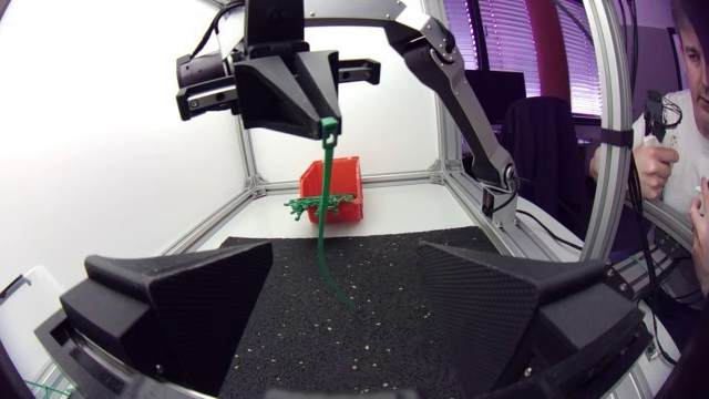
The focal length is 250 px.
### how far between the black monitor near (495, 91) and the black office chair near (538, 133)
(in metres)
1.003

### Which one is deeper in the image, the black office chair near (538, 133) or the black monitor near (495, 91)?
black monitor

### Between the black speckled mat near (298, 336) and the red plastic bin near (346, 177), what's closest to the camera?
black speckled mat

